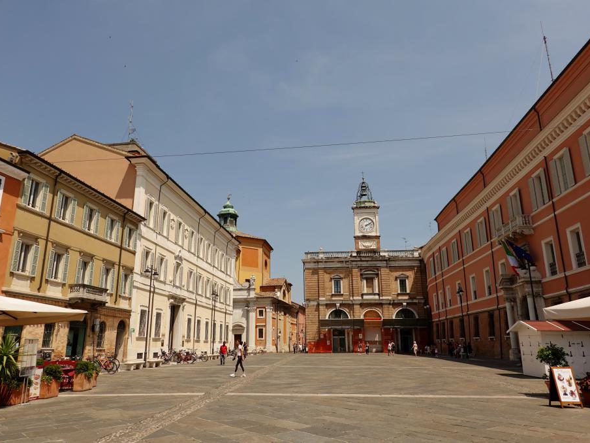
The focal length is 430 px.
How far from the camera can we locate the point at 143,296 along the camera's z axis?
1082 inches

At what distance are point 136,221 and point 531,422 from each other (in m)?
23.8

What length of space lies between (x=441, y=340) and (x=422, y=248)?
42.0 feet

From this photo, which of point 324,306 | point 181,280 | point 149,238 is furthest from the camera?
point 324,306

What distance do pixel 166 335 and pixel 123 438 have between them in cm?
2444

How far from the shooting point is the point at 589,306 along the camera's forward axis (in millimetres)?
10147

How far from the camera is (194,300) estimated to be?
36088 mm

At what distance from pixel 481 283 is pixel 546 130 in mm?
15156

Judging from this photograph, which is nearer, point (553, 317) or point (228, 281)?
point (553, 317)

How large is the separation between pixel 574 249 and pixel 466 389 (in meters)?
12.0

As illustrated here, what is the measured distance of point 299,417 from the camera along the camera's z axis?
8916 millimetres

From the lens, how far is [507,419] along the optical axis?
8.69 m

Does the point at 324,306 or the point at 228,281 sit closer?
the point at 228,281

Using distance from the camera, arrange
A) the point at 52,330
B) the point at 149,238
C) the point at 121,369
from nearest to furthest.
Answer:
1. the point at 52,330
2. the point at 121,369
3. the point at 149,238

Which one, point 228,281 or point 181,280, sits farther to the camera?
point 228,281

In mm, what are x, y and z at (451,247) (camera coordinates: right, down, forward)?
(15262, 2520, 42502)

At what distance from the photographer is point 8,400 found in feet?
35.5

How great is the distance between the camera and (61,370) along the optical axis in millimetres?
12744

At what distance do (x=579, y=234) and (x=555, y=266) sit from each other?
3026mm

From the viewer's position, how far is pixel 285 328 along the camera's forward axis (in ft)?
204

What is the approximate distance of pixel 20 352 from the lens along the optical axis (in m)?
11.4

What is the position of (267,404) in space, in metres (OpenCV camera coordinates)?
(-0.69, 4.53, 10.70)

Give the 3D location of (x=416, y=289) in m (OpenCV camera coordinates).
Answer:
(15.60, 8.67, 55.76)
